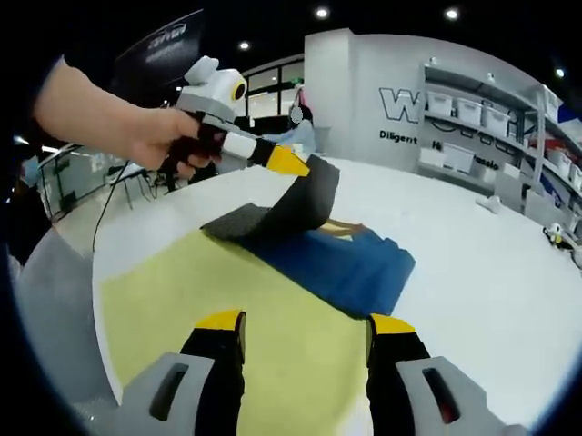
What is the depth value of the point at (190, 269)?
9.8 inches
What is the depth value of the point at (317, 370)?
5.4 inches
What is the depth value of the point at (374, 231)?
13.7 inches
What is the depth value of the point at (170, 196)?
21.4 inches
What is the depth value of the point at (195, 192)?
22.4 inches
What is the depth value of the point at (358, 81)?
79.3 inches
